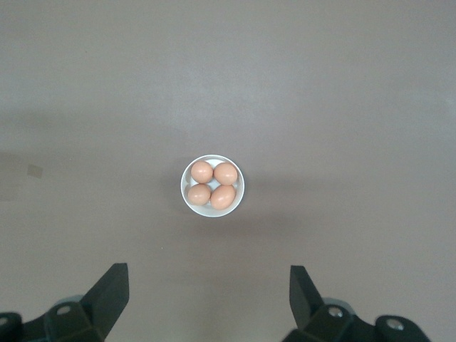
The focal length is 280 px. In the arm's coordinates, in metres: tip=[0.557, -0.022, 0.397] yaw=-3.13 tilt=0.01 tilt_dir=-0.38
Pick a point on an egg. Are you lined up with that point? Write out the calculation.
Egg: pixel (222, 197)
Where the gripper would land: (223, 182)
Offset right in the image ≈ -0.001 m
Offset up in the image ≈ -0.029 m
Image right, in the arm's axes = (cos(yaw), sin(yaw)) = (cos(-3.13), sin(-3.13)) = (-1.000, -0.012)
Image up, in the arm's axes = (-sin(yaw), cos(yaw)) = (0.012, -1.000)
Move = offset right × image right + offset up × image up = -0.001 × (-1.000, -0.012) + (-0.029) × (0.012, -1.000) = (0.001, 0.029) m
New position = tip + move = (0.557, -0.022) + (0.001, 0.029) = (0.558, 0.007) m
Distance to move = √(0.001² + 0.029²) = 0.029 m
Lined up (within 0.02 m)? 0.029 ≥ 0.02, so no
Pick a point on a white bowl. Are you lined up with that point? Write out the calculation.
White bowl: pixel (206, 210)
Where the gripper would land: (223, 182)
Offset right in the image ≈ -0.032 m
Offset up in the image ≈ -0.055 m
Image right, in the arm's axes = (cos(yaw), sin(yaw)) = (cos(-3.13), sin(-3.13)) = (-1.000, -0.012)
Image up, in the arm's axes = (-sin(yaw), cos(yaw)) = (0.012, -1.000)
Move = offset right × image right + offset up × image up = -0.032 × (-1.000, -0.012) + (-0.055) × (0.012, -1.000) = (0.031, 0.055) m
New position = tip + move = (0.557, -0.022) + (0.031, 0.055) = (0.588, 0.033) m
Distance to move = √(0.031² + 0.055²) = 0.063 m
Lined up (within 0.02 m)? 0.063 ≥ 0.02, so no
